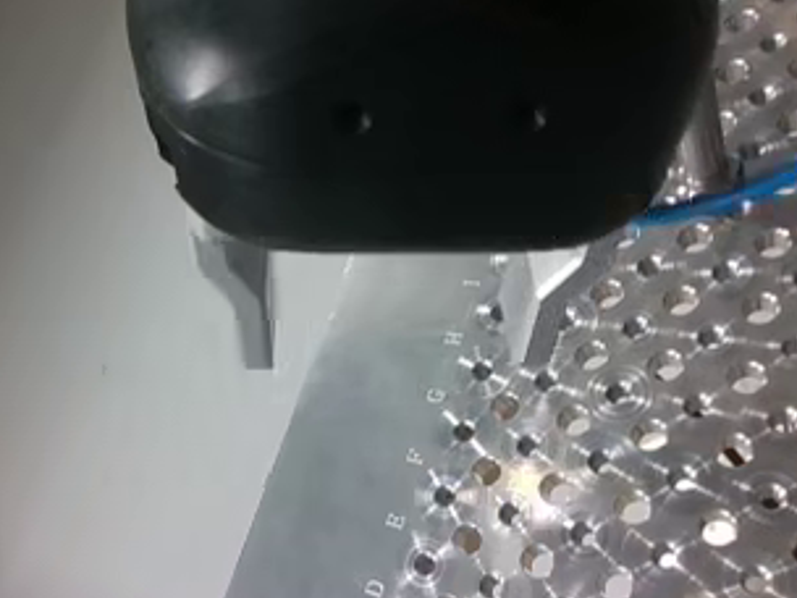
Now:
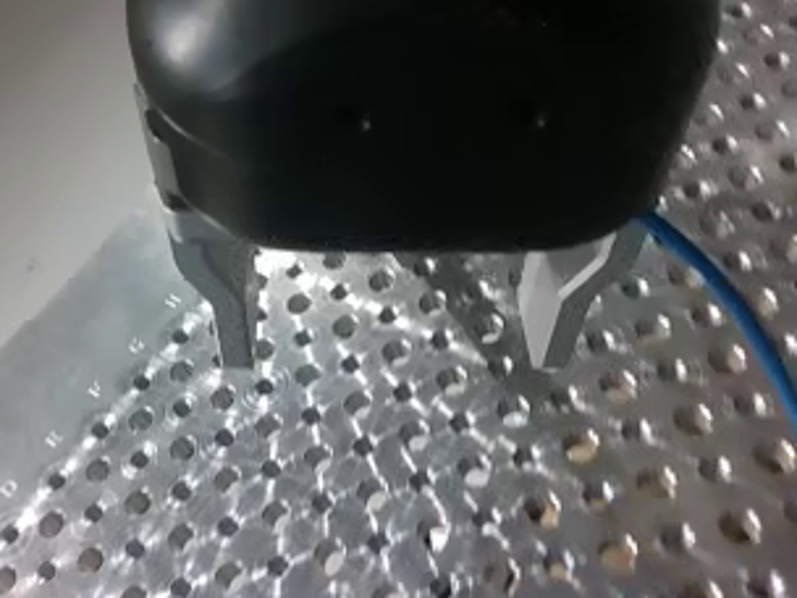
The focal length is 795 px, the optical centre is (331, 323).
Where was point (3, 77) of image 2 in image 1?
[7, 201]
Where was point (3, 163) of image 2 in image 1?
[38, 282]
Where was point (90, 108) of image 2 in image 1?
[102, 202]
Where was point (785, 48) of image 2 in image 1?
out of view
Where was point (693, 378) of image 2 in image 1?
out of view
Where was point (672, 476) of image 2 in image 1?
out of view
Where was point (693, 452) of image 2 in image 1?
out of view
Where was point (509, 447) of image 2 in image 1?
out of view
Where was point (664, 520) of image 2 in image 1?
out of view
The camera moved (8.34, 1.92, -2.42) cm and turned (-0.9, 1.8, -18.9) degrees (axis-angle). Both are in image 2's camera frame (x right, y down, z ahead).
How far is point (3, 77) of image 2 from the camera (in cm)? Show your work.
Match in image 1: (7, 201)
Lens distortion: small
Corrected for the turn = (7, 201) rotated by (0.9, -1.8, 18.9) degrees = (37, 83)
Disparity in x = 37 - 3 = 34 px
Pixels from centre = 37 - 331 = -294 px
Depth = (focal length * move right - pixels from centre * move ahead) / disparity = (795 * 8.34 - (-294) * (-2.42)) / 34 = (6630.3 - 711.48) / 34 = 5918.82 / 34 = 174.1 cm
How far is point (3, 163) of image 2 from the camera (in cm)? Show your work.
Match in image 1: (38, 282)
Lens distortion: small
Corrected for the turn = (38, 282) rotated by (0.9, -1.8, 18.9) degrees = (41, 171)
Disparity in x = 41 - 3 = 38 px
Pixels from centre = 41 - 331 = -290 px
Depth = (focal length * move right - pixels from centre * move ahead) / disparity = (795 * 8.34 - (-290) * (-2.42)) / 38 = (6630.3 - 701.8) / 38 = 5928.5 / 38 = 156.0 cm
